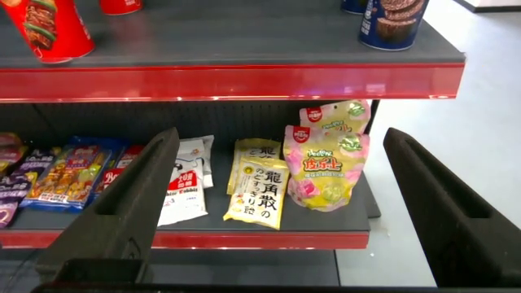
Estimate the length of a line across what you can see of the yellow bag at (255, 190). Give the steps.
True span ~ 12.1 cm
Edge pixels: (235, 187), (283, 195)
Span in pixels = sqrt((283 - 235)**2 + (195 - 187)**2) = 49 px
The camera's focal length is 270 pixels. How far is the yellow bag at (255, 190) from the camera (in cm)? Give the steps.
Distance from the camera = focal length * true span / span in pixels = 270 * 12.1 / 49 = 66.7 cm
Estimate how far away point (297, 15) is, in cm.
41.5
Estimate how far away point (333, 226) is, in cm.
62.6
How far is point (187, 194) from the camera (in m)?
0.658
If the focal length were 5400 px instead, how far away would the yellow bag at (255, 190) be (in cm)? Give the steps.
Distance from the camera = focal length * true span / span in pixels = 5400 * 12.1 / 49 = 1333.5 cm
